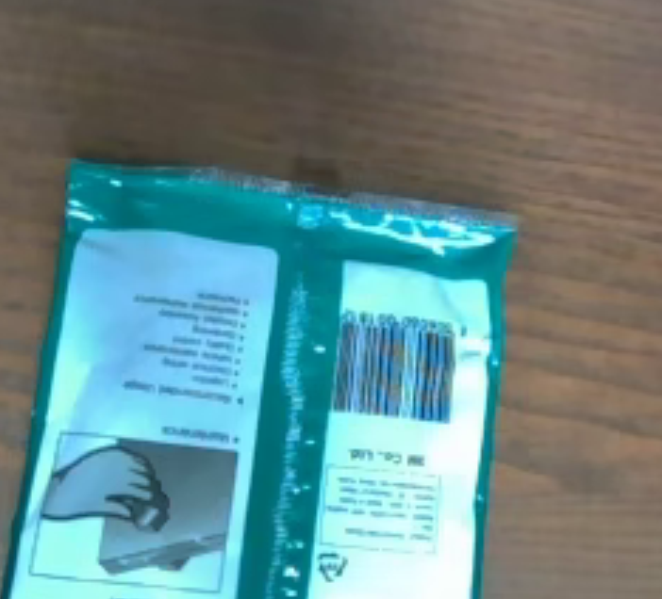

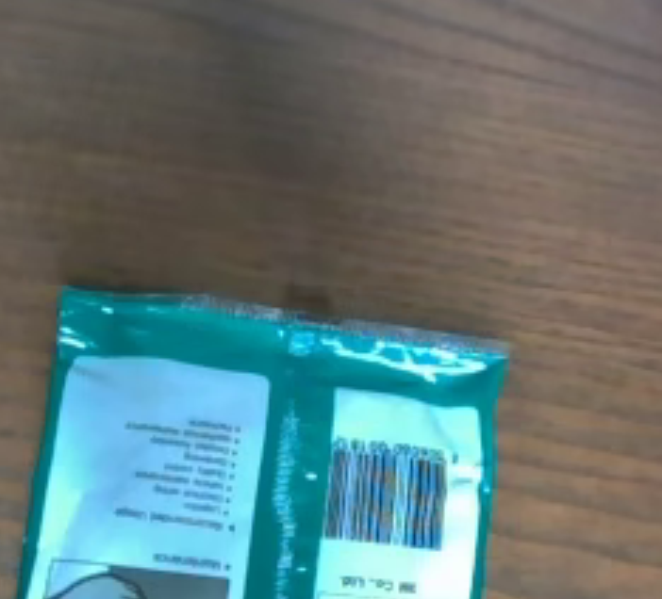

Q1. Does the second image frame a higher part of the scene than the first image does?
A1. yes

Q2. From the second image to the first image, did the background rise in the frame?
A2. yes

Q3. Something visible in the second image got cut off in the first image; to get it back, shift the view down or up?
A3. up

